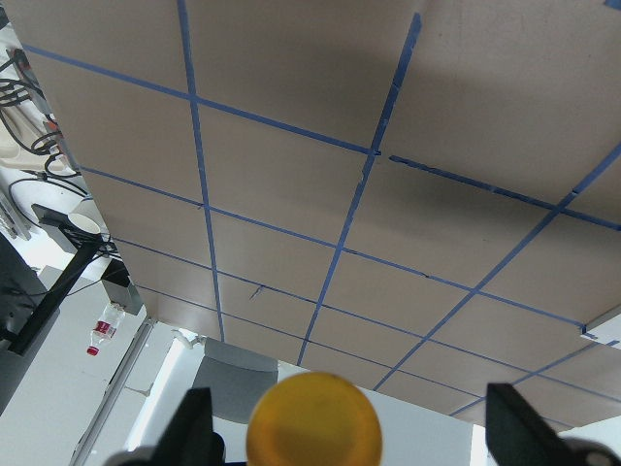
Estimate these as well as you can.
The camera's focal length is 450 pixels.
### Quick one: depth of the cap? Reply in plain English. If it isn't there, say "none".
The camera is 12.3 centimeters from the cap.

### what depth is pixel column 567, row 403 at
Reply in plain English.
Close to 102.5 centimeters.

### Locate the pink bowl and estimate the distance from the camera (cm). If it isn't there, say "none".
none

### Give me the direct distance from pixel column 298, row 433 to pixel column 401, row 313. Reply in plain English.
Approximately 80.2 centimeters.

